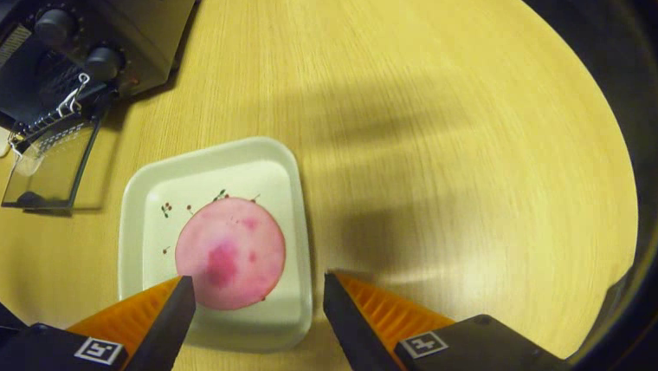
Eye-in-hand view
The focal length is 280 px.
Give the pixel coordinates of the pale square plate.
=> (161, 191)
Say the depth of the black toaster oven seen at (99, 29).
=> 5.5 inches
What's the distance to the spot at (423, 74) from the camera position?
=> 7.7 inches
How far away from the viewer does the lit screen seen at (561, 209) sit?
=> I can't find the lit screen in this picture.
